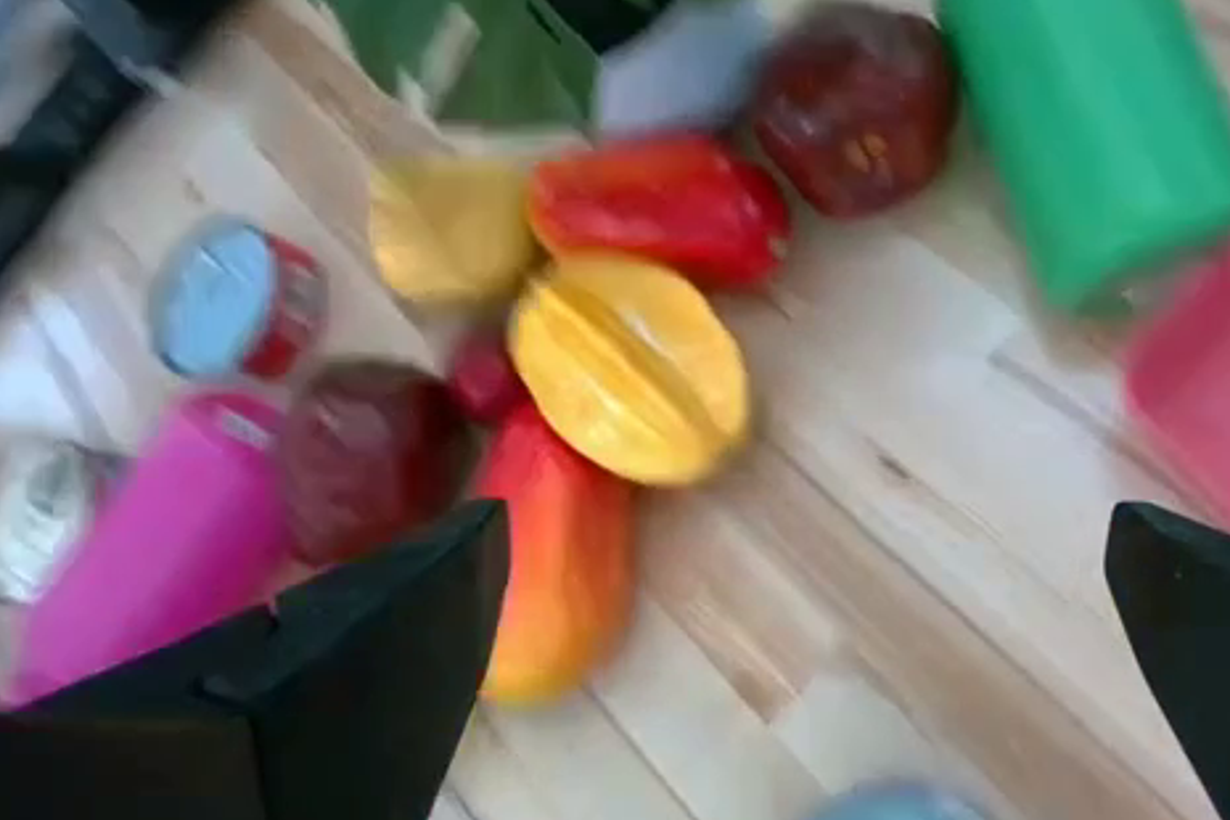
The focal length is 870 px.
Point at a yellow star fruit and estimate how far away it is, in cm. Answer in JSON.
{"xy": [630, 366], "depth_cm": 30.7}
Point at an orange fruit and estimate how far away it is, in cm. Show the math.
Position in the image: (559, 556)
Endpoints: (556, 435), (556, 694)
Size in the image = 694 - 435 = 259 px
True size ≈ 9.3 cm
Depth = focal length * true size / size in the image = 870 * 9.3 / 259 = 31.2 cm
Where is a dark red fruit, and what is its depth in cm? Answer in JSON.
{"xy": [855, 99], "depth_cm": 29.6}
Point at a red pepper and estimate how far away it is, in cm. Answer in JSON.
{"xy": [665, 205], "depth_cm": 32.8}
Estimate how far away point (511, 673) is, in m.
0.30
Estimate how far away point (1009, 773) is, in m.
0.28
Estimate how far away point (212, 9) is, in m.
0.54
